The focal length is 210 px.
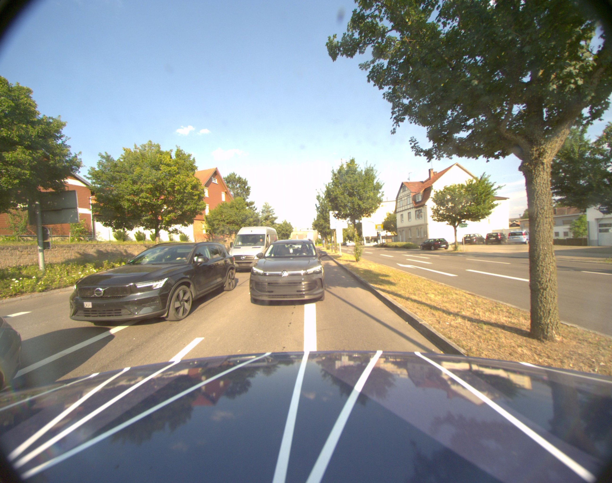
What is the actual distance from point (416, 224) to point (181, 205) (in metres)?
34.2

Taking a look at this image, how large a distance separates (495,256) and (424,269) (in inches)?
395

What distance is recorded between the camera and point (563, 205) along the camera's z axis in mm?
12525

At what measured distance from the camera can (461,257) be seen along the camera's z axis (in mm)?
16974

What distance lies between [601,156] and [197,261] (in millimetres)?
18708

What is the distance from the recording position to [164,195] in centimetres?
1496

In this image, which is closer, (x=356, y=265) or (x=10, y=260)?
(x=356, y=265)

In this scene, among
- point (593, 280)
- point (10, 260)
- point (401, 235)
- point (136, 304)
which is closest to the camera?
point (136, 304)

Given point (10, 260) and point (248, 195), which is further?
point (248, 195)

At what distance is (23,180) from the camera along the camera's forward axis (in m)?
7.01

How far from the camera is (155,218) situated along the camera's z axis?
1545 centimetres

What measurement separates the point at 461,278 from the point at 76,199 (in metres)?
16.4

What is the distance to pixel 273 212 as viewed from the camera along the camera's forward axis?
53.0m

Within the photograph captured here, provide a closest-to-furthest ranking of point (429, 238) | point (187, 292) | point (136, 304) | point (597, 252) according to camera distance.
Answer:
point (136, 304), point (187, 292), point (597, 252), point (429, 238)

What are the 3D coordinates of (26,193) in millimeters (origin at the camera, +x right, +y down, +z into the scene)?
(-10408, -1887, 7962)

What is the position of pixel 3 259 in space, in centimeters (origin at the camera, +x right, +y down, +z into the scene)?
(-1912, 98, 1352)

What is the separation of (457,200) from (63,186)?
2849cm

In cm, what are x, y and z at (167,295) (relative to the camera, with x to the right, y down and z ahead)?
(-256, 95, 393)

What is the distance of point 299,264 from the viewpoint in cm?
555

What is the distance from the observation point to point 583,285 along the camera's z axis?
6805 millimetres

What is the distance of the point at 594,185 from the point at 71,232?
36.7m

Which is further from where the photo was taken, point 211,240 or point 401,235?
point 401,235

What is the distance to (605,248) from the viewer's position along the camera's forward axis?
1714cm
